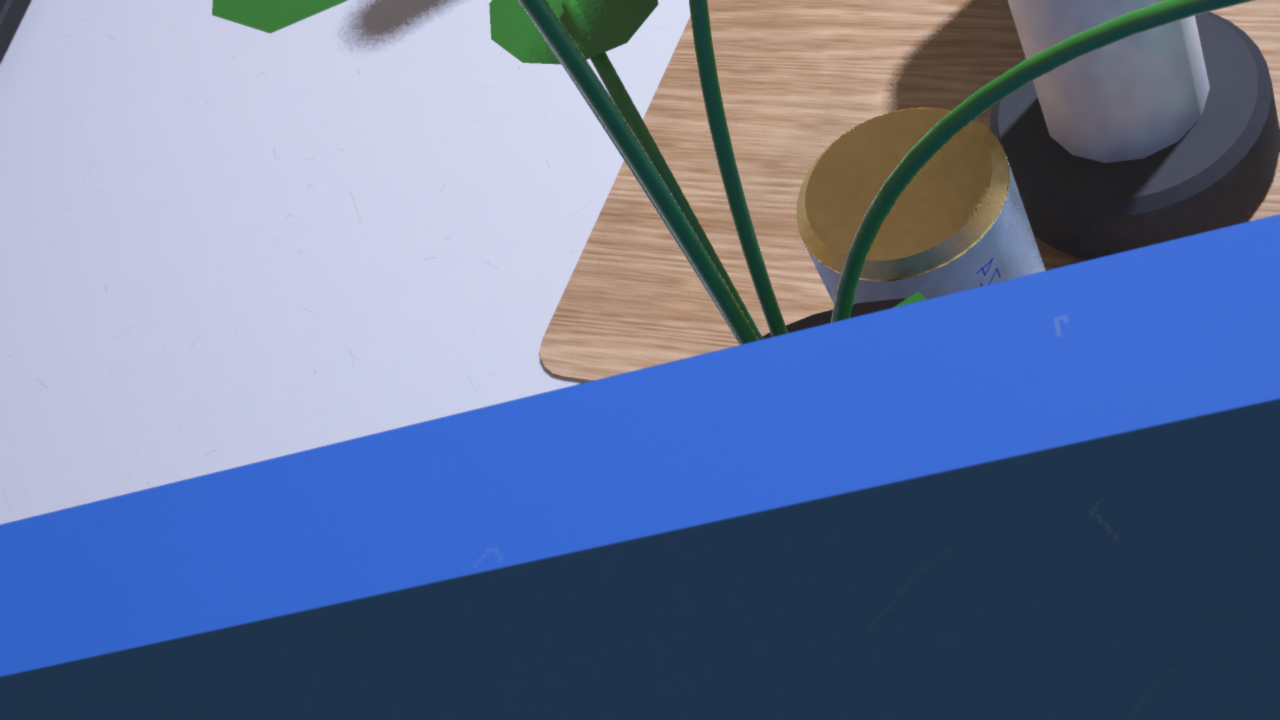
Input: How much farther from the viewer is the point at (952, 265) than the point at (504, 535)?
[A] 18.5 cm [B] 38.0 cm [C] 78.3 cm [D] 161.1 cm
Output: B
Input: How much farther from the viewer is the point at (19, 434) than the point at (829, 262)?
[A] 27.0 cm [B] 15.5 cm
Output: A
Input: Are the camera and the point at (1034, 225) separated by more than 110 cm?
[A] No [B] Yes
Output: A
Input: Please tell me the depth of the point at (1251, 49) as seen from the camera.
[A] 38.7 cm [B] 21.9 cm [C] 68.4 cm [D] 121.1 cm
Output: C
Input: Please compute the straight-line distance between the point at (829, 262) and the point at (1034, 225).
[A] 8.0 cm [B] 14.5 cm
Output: B
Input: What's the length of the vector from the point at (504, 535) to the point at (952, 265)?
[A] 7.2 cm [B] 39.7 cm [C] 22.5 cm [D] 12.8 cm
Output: B
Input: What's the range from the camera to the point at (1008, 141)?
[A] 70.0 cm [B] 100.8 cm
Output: A
